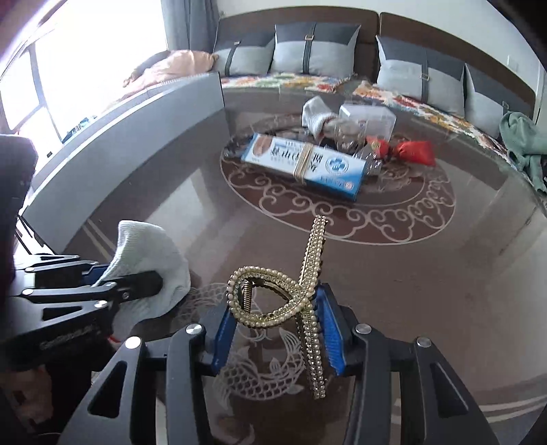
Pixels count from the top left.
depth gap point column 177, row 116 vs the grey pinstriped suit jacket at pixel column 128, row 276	No grey pinstriped suit jacket visible
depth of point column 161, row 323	0.14 meters
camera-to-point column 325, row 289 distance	0.11 meters
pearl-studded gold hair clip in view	1
